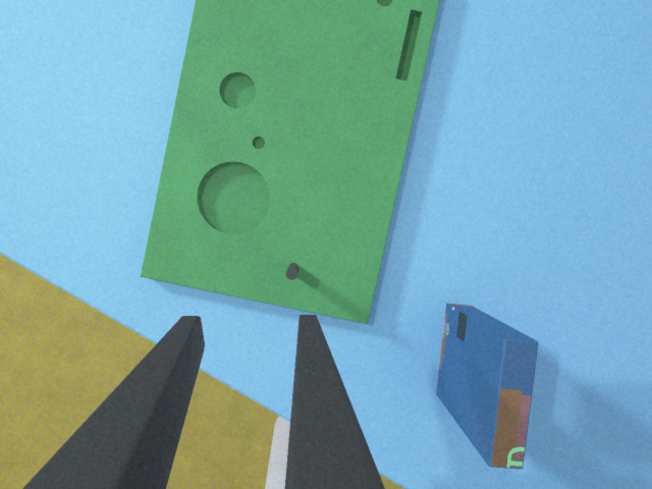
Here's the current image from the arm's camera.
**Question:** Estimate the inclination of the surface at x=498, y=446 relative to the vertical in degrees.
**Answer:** 88

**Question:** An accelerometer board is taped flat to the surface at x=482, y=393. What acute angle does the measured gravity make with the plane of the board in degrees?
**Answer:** 0

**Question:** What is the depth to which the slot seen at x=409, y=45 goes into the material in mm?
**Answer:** 8

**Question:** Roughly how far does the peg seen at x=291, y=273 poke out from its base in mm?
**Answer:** 31

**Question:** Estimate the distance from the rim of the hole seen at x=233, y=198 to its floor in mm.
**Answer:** 6

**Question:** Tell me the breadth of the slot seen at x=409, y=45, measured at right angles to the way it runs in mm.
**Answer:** 7

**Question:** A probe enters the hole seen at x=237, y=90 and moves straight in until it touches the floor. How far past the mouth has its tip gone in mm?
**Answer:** 6

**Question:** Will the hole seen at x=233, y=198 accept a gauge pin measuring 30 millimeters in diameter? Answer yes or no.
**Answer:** Yes.

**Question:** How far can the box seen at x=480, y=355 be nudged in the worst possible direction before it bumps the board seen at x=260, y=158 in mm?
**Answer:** 49

